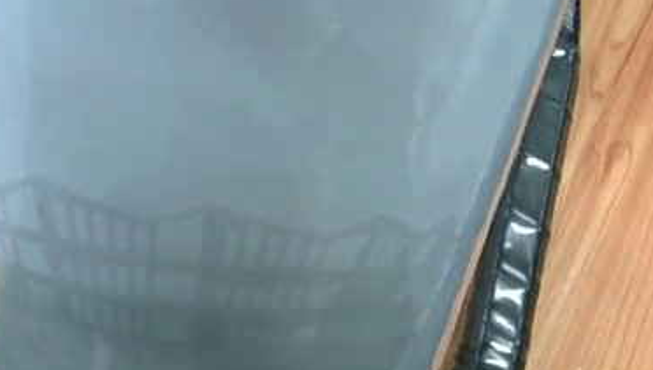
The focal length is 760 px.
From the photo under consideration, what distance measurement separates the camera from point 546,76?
0.336 meters

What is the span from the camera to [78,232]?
6.2 cm

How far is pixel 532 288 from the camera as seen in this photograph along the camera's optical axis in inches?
12.31

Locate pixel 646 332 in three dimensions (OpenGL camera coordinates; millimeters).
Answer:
(127, -61, -326)

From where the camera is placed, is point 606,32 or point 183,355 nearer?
point 183,355

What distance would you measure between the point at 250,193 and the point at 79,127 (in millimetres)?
14

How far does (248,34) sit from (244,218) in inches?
0.60

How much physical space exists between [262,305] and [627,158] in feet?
1.017

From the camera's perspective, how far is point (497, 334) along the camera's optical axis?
304 mm

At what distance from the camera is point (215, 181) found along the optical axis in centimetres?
6.0

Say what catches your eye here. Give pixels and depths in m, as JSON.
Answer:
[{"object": "long white tube", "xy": [216, 95], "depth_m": 0.056}]

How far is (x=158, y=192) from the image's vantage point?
60 millimetres

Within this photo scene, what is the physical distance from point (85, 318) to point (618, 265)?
30.2 cm

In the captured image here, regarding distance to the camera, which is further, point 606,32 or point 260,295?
point 606,32

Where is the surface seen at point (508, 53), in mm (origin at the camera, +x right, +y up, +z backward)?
(15, 11, -67)

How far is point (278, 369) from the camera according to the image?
71mm

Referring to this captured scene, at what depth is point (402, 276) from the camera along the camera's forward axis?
73mm

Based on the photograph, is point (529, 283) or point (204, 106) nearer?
point (204, 106)
